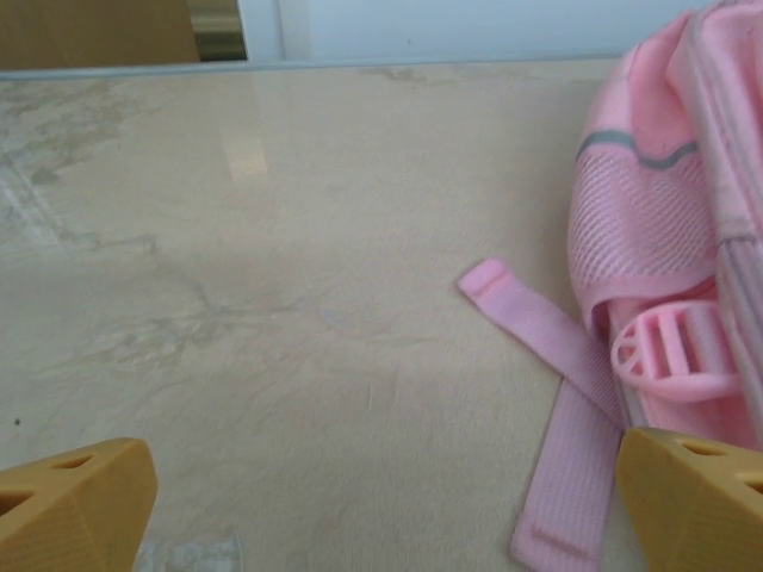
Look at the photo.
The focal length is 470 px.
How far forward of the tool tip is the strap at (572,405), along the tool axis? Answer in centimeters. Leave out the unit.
7.5
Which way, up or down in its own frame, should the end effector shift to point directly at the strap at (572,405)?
down
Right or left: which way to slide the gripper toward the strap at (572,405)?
right
